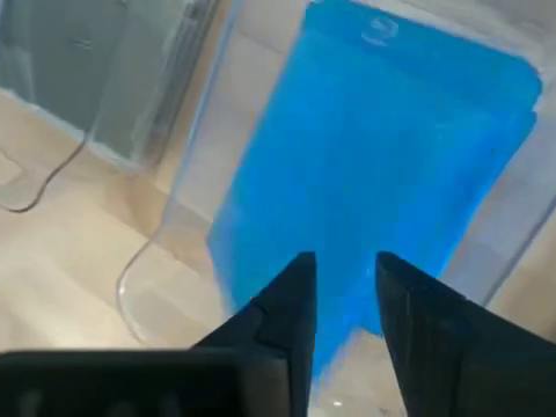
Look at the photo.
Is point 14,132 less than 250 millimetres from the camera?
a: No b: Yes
a
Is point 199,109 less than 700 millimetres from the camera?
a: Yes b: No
a
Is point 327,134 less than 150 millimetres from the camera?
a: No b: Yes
a
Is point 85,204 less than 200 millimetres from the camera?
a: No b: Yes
a
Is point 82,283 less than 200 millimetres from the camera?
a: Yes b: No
b
